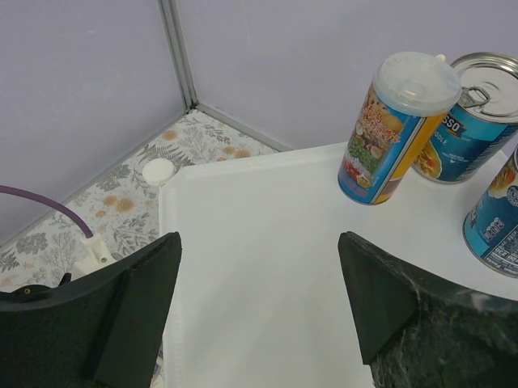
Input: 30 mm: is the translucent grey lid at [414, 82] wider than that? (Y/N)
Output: Y
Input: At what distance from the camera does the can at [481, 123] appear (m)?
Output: 0.278 m
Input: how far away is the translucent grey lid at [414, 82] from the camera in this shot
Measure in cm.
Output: 24.0 cm
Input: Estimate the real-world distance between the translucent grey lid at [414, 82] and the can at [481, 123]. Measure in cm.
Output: 9.0 cm
